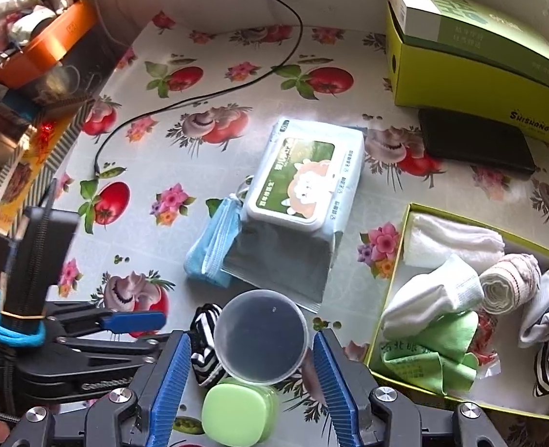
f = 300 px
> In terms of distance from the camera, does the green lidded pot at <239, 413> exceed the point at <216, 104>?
no
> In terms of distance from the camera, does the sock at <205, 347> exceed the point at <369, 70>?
no
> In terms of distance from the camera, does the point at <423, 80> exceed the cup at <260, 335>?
yes
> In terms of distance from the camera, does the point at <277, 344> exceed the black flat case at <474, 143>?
no
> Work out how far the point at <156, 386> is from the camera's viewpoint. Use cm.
The camera is 7.0 centimeters from the point at <156, 386>.
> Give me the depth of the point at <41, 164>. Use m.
The point at <41, 164> sits about 0.477 meters away.
